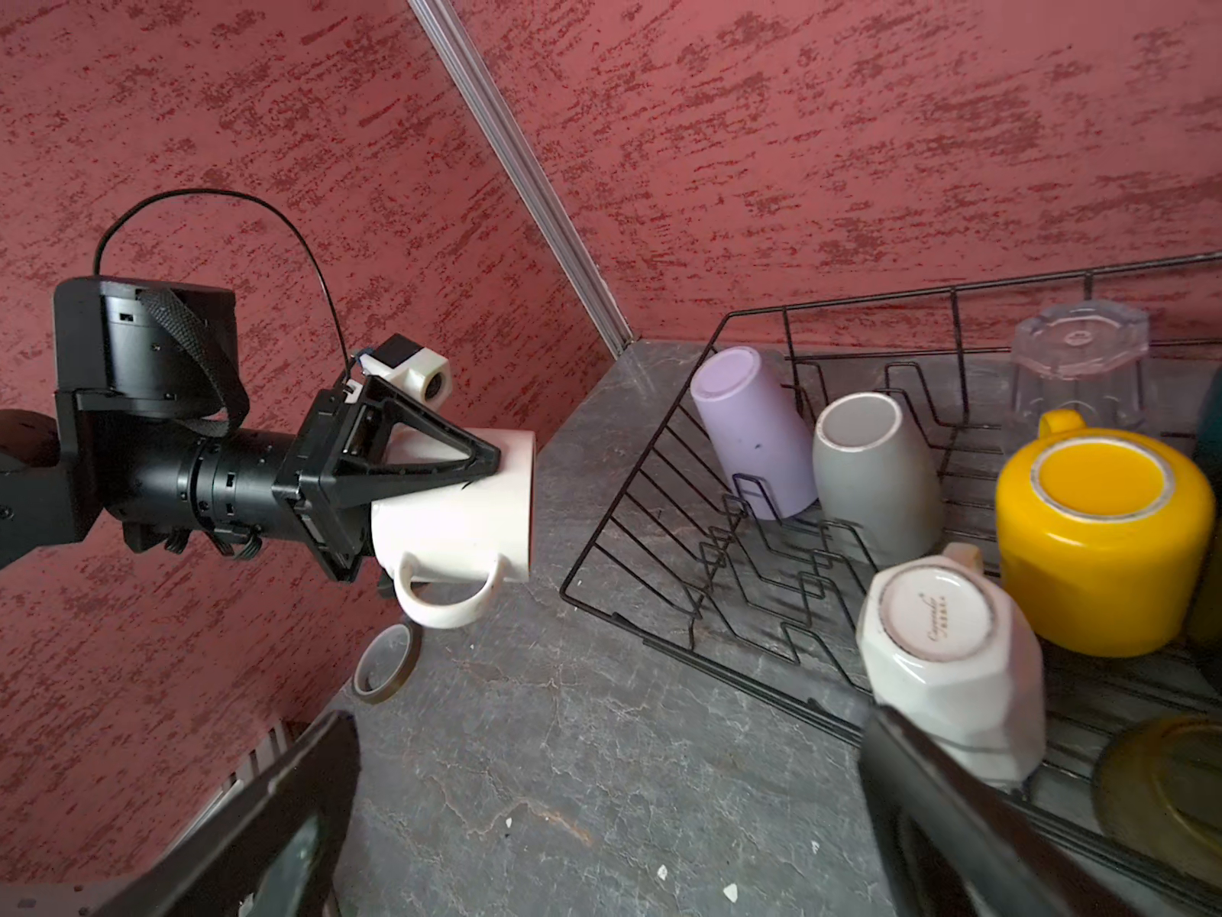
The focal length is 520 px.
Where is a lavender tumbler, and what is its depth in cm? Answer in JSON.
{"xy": [761, 437], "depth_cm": 41.0}
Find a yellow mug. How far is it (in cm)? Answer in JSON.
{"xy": [1102, 494], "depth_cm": 24.8}
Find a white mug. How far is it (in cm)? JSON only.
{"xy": [450, 533], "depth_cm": 26.3}
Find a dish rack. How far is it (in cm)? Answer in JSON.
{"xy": [730, 590], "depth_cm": 46.6}
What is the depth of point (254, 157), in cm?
57.0
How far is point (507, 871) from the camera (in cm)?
40.3
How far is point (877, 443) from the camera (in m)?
0.327
